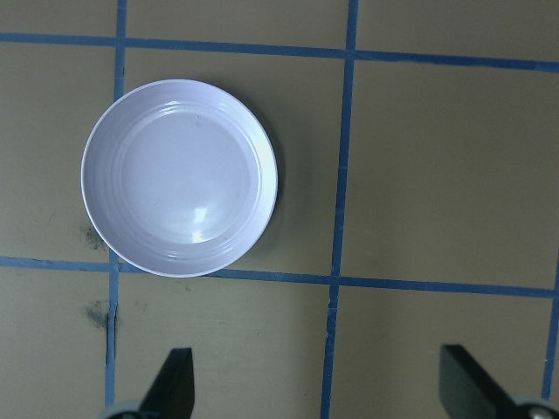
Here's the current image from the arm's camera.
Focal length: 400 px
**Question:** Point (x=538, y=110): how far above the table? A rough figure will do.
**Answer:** 0 cm

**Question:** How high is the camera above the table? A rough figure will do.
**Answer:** 44 cm

